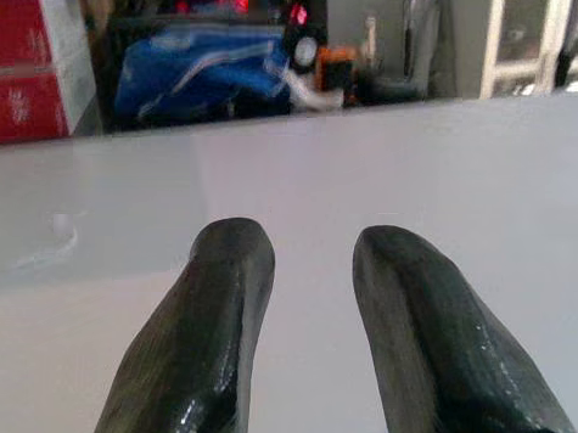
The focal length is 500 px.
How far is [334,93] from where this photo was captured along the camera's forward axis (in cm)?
86.3

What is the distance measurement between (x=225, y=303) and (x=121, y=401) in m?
0.02

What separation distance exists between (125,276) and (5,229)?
16.3 centimetres

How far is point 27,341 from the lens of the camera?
31.1 centimetres

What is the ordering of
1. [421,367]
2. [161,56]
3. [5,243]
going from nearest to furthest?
[421,367]
[5,243]
[161,56]

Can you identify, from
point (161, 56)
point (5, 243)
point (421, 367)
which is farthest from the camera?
point (161, 56)

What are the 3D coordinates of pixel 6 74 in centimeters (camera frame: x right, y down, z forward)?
(-40.6, -20.4, 68.5)

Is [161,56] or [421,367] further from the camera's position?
[161,56]

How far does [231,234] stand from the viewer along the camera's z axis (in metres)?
0.09

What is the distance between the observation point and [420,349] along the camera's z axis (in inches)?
2.63

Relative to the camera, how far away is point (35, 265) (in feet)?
1.28

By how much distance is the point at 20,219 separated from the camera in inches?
18.37

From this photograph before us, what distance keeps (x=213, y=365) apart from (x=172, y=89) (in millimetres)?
797

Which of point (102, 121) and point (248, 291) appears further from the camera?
point (102, 121)

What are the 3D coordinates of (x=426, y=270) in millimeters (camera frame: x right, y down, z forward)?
(21, 8, 78)

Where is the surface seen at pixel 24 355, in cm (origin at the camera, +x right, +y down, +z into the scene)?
(-16.2, 8.5, 30.0)

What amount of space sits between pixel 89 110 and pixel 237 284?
909 millimetres

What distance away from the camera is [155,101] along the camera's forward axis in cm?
81.6

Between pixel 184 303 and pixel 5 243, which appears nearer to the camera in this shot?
pixel 184 303

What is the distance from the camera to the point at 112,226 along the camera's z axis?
0.45 metres

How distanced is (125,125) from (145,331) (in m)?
0.83

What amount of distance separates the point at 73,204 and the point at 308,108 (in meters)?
0.47

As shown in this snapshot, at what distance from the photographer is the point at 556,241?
1.328 ft
